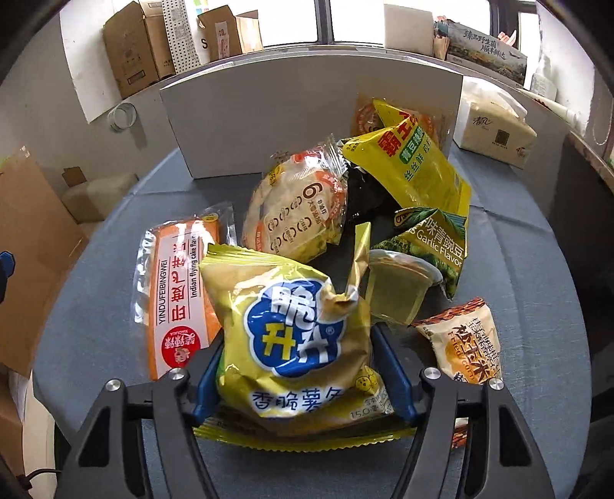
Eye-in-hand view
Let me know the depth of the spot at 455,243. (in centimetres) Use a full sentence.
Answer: Measured from the camera, the spot at 455,243 is 12.2 cm away.
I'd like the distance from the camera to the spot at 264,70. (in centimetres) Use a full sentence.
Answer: Seen from the camera, the spot at 264,70 lies at a depth of 14.5 cm.
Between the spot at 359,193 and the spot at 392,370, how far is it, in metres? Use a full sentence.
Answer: As the crow flies, the spot at 392,370 to the spot at 359,193 is 0.100 m.
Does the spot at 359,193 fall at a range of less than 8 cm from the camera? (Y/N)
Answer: N
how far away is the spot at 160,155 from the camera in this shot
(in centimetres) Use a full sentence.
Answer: Along the camera's viewing axis, the spot at 160,155 is 54.8 cm out.
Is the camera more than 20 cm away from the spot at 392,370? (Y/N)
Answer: N
